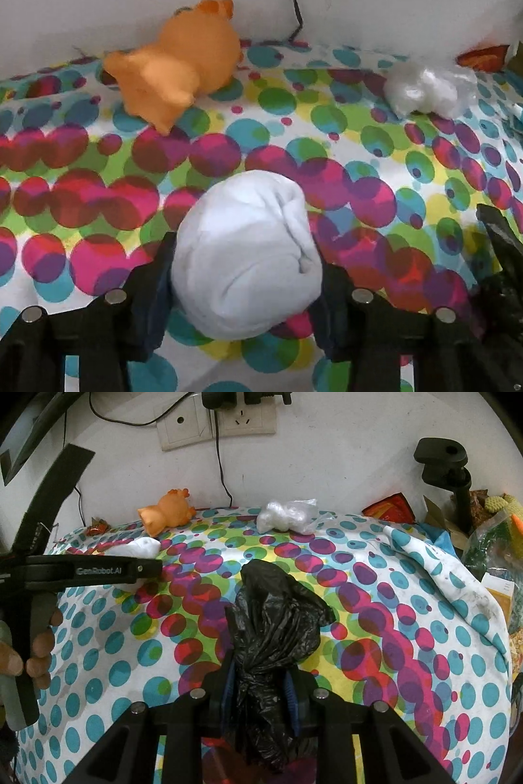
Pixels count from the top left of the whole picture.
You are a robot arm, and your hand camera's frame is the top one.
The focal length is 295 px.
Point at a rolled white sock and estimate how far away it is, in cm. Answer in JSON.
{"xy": [248, 257], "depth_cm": 8.5}
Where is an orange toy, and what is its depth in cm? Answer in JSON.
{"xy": [178, 69], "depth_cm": 13.0}
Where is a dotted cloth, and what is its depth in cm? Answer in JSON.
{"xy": [1, 222], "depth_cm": 11.8}
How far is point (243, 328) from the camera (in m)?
0.081
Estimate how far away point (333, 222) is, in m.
0.140
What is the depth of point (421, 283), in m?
0.123
